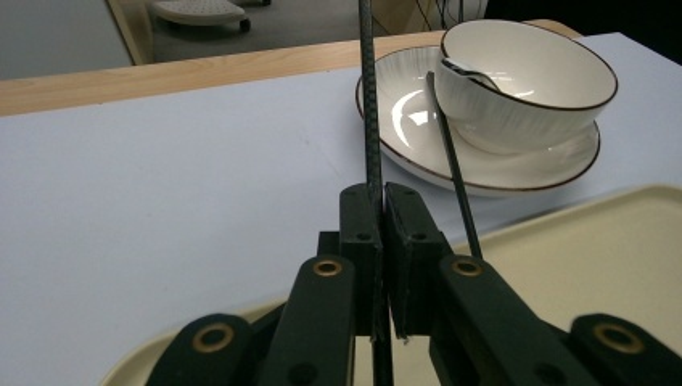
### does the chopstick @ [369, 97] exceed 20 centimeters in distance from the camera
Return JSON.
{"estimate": false}

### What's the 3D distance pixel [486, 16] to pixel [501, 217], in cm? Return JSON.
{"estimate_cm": 125.0}

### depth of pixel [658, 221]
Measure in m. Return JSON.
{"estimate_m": 0.233}

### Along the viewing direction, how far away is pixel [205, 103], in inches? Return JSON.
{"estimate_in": 11.7}

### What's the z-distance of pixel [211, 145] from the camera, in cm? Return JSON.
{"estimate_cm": 26.1}

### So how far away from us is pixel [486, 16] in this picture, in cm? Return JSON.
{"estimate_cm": 122.3}

